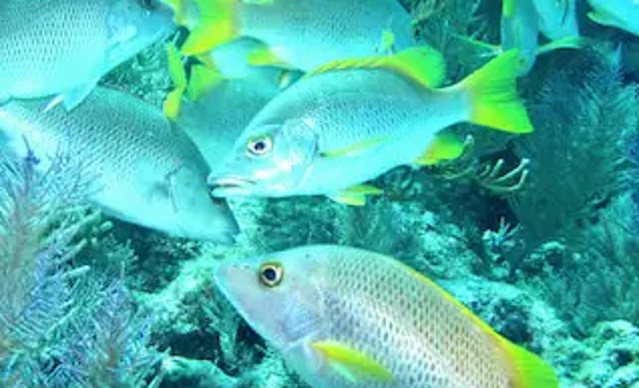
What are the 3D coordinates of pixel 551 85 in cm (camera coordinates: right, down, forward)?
(134, -64, 457)

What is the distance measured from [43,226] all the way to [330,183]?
900mm

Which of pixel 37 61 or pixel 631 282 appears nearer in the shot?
pixel 37 61

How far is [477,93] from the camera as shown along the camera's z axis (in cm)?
261

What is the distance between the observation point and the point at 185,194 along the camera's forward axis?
2517 mm

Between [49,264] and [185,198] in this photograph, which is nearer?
[49,264]

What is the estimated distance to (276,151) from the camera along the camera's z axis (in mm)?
2291

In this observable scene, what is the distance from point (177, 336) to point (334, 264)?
1177mm

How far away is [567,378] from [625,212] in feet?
4.04

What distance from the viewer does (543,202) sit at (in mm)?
4057

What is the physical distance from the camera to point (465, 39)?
3.73 meters

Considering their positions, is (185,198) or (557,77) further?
(557,77)

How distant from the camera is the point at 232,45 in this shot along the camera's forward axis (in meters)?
3.16

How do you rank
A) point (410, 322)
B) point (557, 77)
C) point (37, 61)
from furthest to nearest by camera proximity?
point (557, 77), point (37, 61), point (410, 322)

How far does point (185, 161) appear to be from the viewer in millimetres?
2519

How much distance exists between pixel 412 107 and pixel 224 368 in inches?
46.9

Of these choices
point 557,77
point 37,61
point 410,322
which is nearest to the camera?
point 410,322

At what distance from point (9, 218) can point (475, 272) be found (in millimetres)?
2275

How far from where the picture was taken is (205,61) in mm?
3213

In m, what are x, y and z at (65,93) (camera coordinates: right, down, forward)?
(-0.82, -0.32, 2.40)

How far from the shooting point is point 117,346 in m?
1.92

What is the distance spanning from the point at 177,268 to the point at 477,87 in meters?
1.44

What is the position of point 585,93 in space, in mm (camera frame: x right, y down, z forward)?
(1446, -564, 4321)
